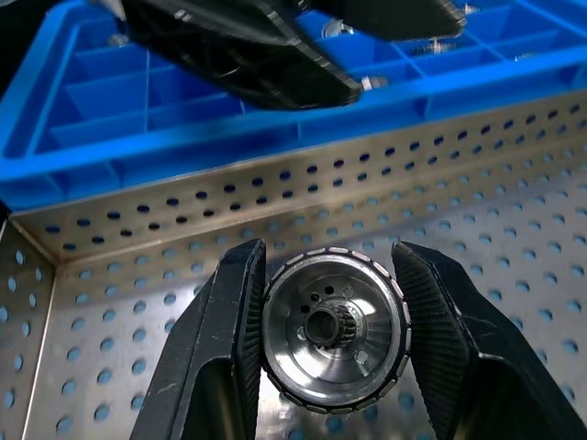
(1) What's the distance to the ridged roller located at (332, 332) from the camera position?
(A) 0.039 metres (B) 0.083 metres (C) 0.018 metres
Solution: (B) 0.083 metres
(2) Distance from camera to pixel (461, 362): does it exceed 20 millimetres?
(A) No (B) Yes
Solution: (B) Yes
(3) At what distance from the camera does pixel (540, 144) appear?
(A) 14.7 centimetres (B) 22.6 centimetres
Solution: (B) 22.6 centimetres
